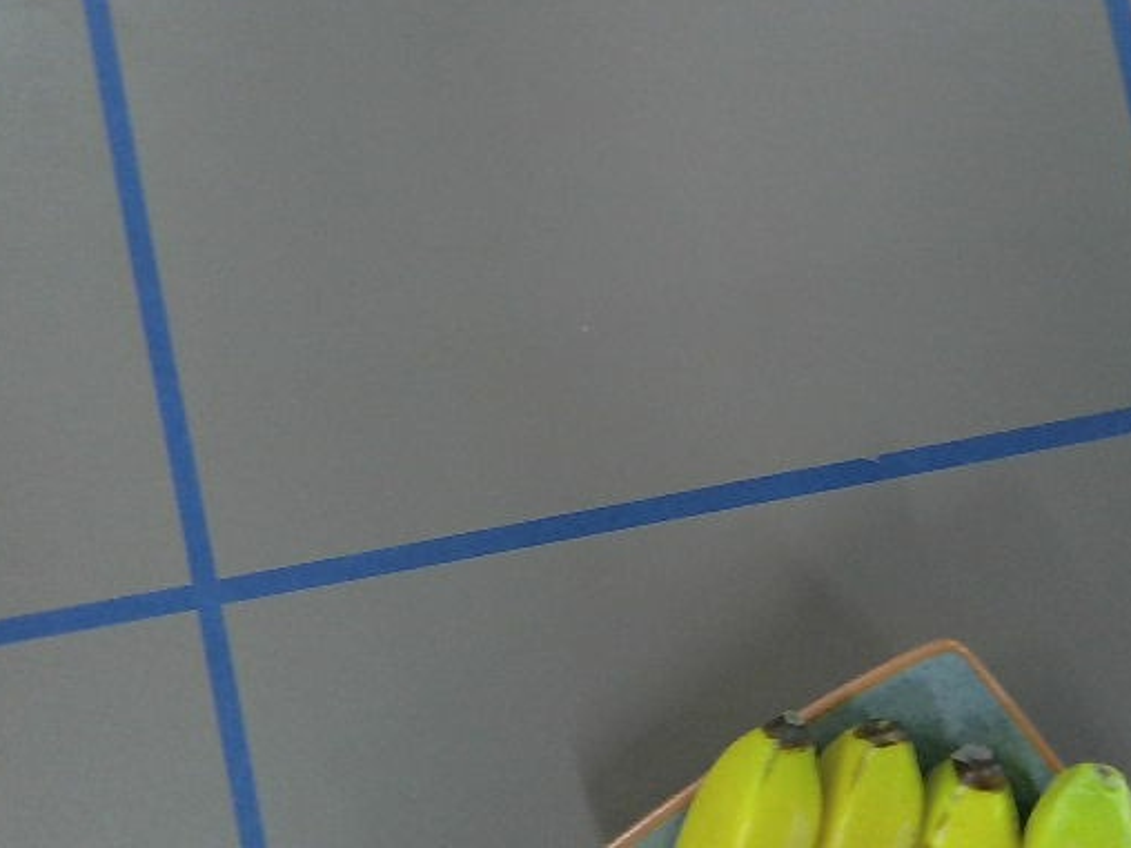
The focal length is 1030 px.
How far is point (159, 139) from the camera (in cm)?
41.5
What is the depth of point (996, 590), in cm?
40.7
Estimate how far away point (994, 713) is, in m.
0.35
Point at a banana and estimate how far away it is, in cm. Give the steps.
Pixel: (758, 797)
Edges: (704, 780), (818, 780)
Span in the image = 818 - 704 = 114 px
Physical span ~ 3.6 cm
Distance = focal length * physical span / span in the image = 1030 * 3.6 / 114 = 32.5 cm
